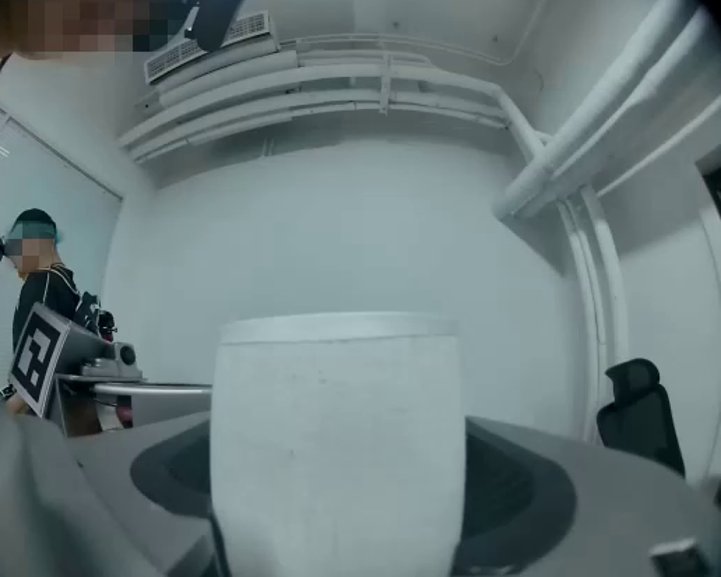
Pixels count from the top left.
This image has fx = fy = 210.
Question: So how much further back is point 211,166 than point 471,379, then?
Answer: I'd say 28.2 cm.

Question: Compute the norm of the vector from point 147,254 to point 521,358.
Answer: I get 270.9 cm.

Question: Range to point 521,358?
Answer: Around 111.3 cm.

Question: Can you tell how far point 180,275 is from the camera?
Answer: The depth is 112.0 cm.

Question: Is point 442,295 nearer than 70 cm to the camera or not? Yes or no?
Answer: no

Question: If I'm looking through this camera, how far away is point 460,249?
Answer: Estimated at 125.4 cm.

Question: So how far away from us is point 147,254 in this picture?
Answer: Approximately 115.2 cm.

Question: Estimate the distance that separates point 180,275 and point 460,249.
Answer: Just about 180.7 cm.

